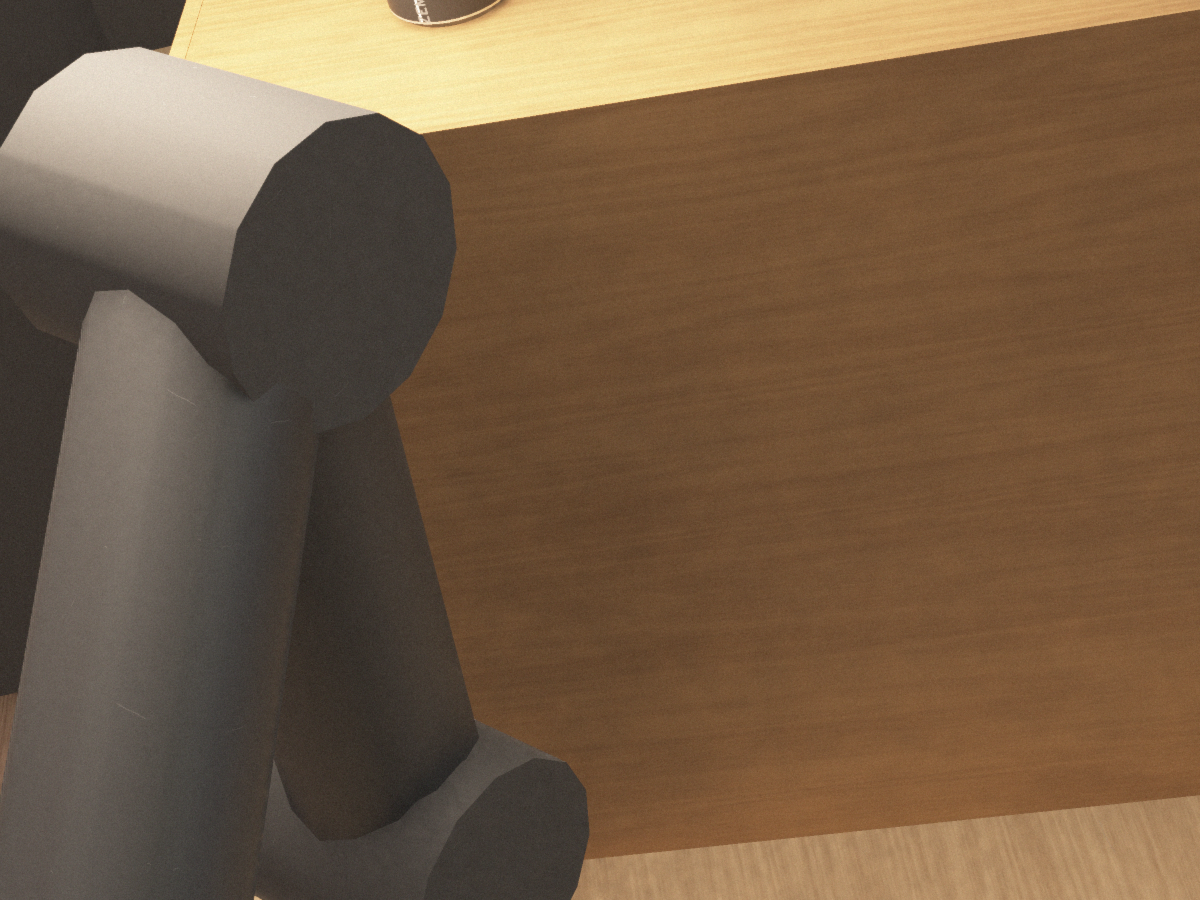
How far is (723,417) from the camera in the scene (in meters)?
0.920

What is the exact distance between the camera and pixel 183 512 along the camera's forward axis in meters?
0.678

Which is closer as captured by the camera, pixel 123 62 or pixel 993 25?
pixel 123 62

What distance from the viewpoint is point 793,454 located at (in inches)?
36.70

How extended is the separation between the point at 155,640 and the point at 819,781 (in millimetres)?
481

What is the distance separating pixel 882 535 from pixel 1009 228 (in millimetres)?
167

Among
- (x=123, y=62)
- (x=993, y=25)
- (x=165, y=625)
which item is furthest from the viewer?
(x=993, y=25)

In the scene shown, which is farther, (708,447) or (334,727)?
(708,447)

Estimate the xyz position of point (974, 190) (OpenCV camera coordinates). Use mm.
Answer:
(140, -97, 840)

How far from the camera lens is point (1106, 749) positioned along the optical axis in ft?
3.447

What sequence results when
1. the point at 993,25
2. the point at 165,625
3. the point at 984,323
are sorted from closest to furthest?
1. the point at 165,625
2. the point at 993,25
3. the point at 984,323

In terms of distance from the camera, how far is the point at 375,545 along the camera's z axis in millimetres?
789

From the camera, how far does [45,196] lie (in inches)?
28.28

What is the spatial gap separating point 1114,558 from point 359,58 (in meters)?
0.384

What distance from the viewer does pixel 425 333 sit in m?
0.751

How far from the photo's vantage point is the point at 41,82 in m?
2.005

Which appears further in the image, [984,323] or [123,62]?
[984,323]

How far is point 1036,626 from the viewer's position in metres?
0.997

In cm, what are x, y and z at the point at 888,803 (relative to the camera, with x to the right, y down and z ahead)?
(13.9, 17.1, 108.2)

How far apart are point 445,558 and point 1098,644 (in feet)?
0.965

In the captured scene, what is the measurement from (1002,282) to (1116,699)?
0.252 metres

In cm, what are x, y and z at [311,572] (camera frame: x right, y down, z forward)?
(-10.1, 4.3, 78.2)

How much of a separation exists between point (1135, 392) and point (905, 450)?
96 millimetres
